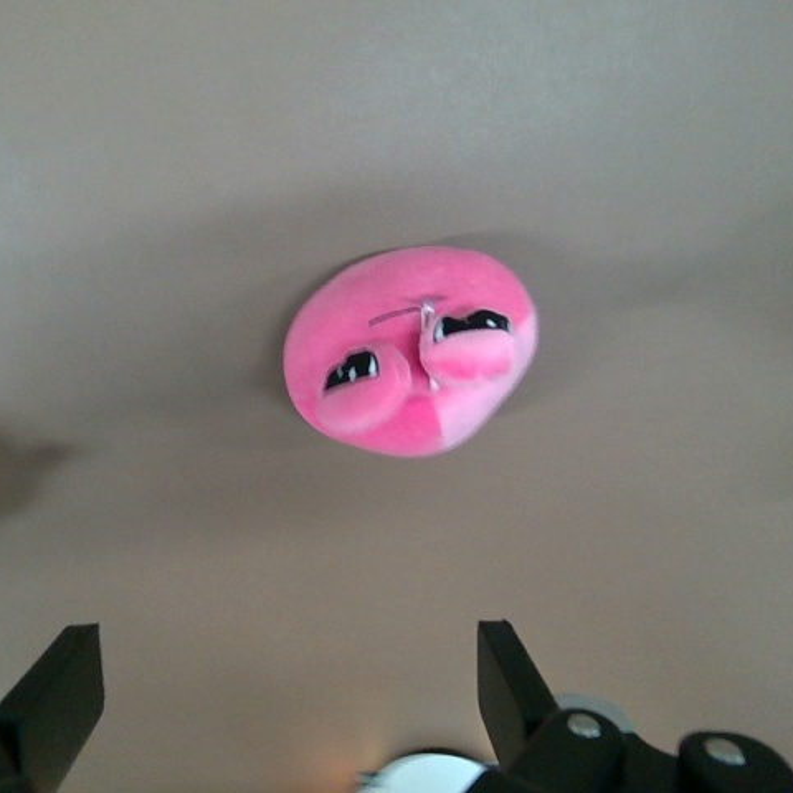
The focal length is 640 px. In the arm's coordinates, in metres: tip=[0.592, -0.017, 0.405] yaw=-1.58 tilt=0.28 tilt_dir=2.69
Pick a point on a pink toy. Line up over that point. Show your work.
Pink toy: pixel (407, 351)
Spot straight below the gripper: (359, 354)
Error right in the picture ≈ 0.029 m
Error up in the picture ≈ 0.000 m
Picture right, in the arm's axes = (cos(yaw), sin(yaw)) = (cos(-1.58), sin(-1.58)) = (-0.009, -1.000)
Picture up, in the arm's axes = (-sin(yaw), cos(yaw)) = (1.000, -0.009)
Move = error right × picture right + error up × picture up = 0.029 × (-0.009, -1.000) + 0.000 × (1.000, -0.009) = (0.000, -0.029) m
Goal = tip + move = (0.592, -0.017) + (0.000, -0.029) = (0.592, -0.046) m
Length of the move = √(0.000² + (-0.029)²) = 0.029 m
Lined up already (within 0.02 m)? 0.029 ≥ 0.02, so no
